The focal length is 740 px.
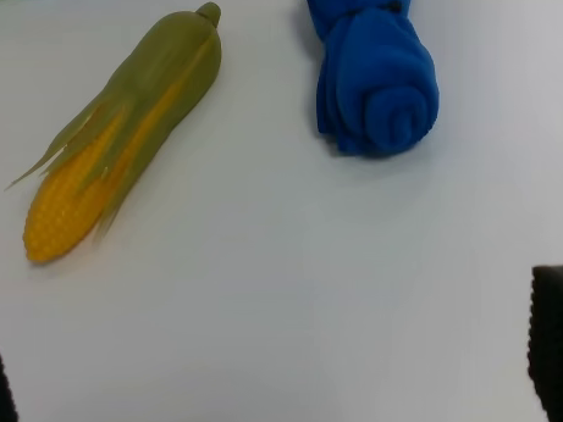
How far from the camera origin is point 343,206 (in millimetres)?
407

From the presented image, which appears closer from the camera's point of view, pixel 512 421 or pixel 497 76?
pixel 512 421

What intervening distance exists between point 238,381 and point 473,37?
0.262m

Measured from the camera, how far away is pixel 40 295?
40.1 cm

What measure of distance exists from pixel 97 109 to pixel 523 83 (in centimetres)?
24.7

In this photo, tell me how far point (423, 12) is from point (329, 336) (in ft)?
0.778

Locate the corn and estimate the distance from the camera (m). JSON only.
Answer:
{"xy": [127, 133], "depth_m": 0.409}

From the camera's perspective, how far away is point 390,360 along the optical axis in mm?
352

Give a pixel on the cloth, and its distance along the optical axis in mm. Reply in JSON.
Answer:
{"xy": [373, 40], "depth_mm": 396}

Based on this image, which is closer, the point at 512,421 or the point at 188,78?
the point at 512,421

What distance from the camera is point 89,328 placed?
0.385m

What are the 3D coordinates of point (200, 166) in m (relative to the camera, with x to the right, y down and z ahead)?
(-0.047, -0.026, 0.437)

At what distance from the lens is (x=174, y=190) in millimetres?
429

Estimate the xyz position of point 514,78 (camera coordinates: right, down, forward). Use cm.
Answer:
(14.0, -8.0, 44.2)

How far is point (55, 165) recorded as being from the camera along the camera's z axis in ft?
1.317

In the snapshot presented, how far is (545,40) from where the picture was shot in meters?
0.456

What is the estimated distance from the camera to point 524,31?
0.463 m

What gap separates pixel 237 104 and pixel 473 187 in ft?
0.506
